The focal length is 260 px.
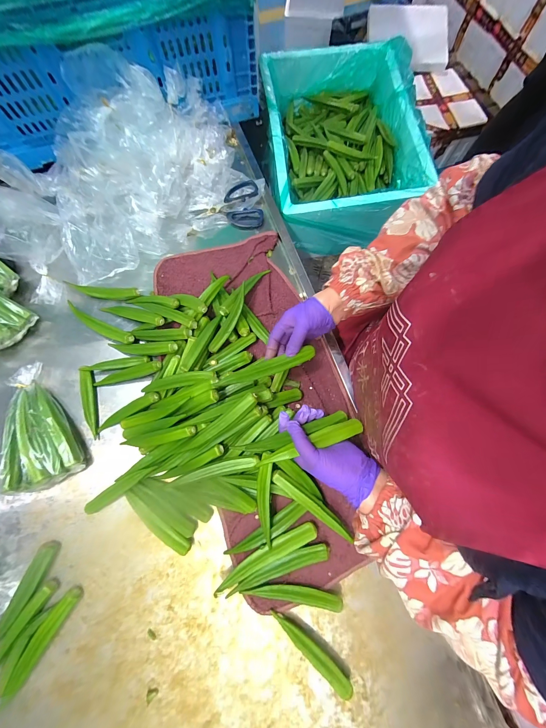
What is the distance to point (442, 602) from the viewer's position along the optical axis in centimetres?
25.7

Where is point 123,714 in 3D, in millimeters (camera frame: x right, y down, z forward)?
(-210, 493, 370)

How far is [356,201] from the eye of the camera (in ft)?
1.96

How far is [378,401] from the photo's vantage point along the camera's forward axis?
0.978 feet

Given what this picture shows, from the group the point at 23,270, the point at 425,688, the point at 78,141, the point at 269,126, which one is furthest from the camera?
the point at 269,126

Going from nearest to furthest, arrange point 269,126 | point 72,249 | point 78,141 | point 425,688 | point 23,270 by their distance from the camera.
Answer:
point 425,688
point 78,141
point 72,249
point 23,270
point 269,126

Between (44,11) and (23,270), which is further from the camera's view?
(23,270)

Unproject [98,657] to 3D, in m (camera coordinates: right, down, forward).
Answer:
(-0.257, 0.432, 0.388)

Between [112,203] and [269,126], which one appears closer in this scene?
[112,203]

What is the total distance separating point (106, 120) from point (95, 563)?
745mm

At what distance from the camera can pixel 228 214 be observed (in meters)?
0.58

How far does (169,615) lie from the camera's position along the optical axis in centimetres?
40.1

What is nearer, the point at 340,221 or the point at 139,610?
the point at 139,610

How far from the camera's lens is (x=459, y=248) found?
0.691 ft

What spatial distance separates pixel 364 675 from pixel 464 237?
56.9 cm

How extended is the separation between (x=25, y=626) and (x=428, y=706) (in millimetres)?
585

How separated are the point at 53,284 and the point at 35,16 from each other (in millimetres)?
398

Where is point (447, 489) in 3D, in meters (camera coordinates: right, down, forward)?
(0.126, 0.090, 0.189)

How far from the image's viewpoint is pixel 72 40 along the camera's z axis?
0.43 m

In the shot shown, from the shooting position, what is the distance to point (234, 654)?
385 millimetres

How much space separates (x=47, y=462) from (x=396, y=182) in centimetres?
100.8

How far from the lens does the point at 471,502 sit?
0.571 ft

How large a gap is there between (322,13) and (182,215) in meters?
2.34
